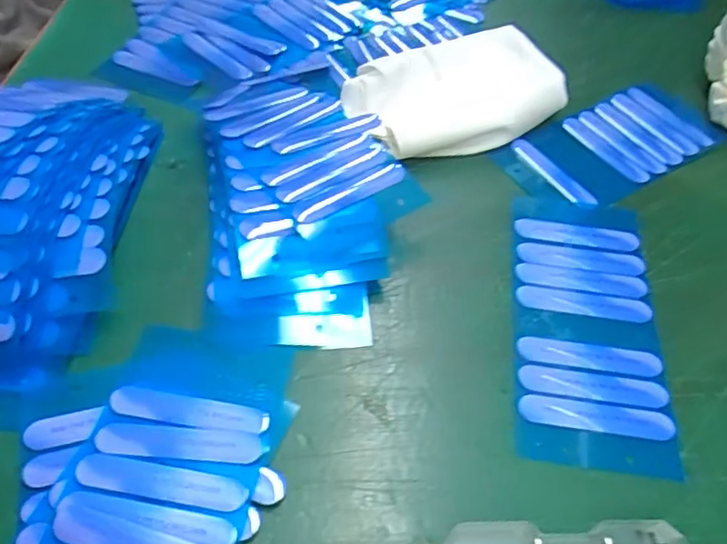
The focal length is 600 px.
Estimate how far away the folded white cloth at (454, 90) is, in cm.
30.0
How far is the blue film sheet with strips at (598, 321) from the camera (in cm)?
23.2
